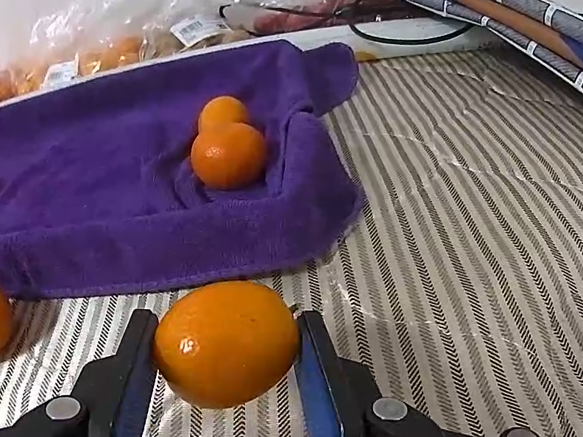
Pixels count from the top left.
Turning the picture 90 degrees clockwise into portrait, which half would hold the purple towel at (96, 203), the bottom or top?
Answer:
top
Say someone nudges the purple towel at (96, 203) straight toward the middle of the picture. Would it slide left or right?
Answer:
right
